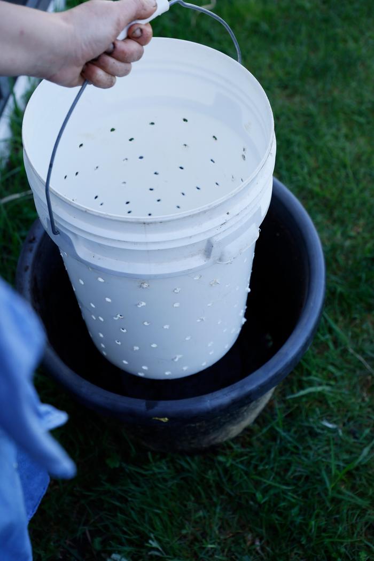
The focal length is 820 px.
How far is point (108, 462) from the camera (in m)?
1.20
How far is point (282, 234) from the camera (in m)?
1.16
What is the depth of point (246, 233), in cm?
91.0
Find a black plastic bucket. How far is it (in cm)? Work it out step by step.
Position in the image: (214, 385)
Endpoints: (48, 372), (321, 306)
Size in pixels = √((321 - 48)² + (372 - 306)²) = 281 px
True size ≈ 38.7 cm
Distance = focal length × true size / size in pixels = 820 × 38.7 / 281 = 112.9 cm
